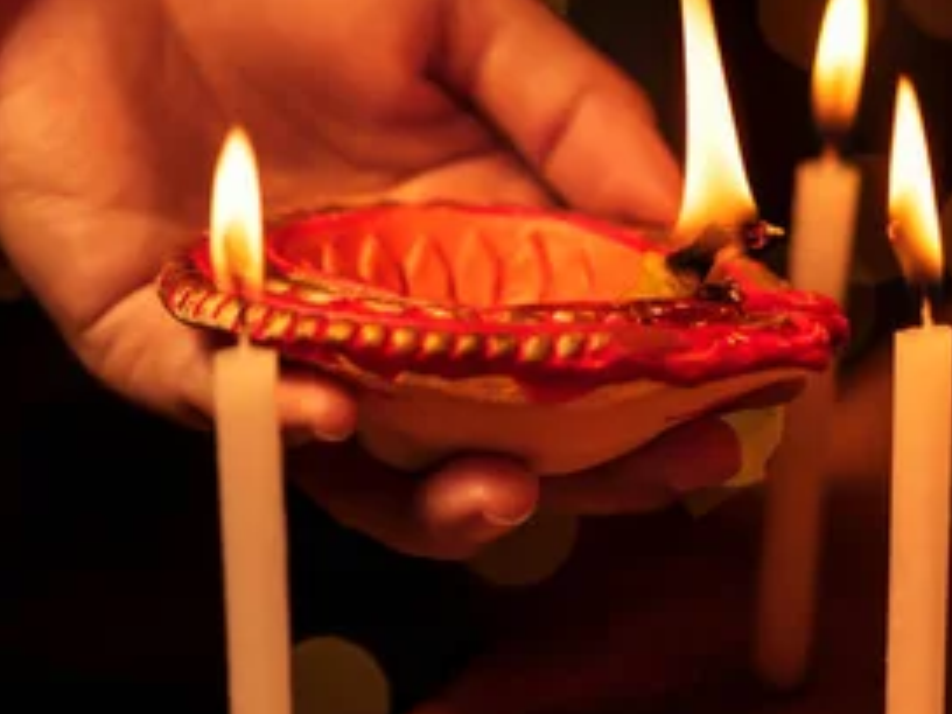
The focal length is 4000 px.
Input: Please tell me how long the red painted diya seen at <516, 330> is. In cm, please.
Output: About 8.0 cm
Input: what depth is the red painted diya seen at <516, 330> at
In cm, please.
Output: About 45.7 cm
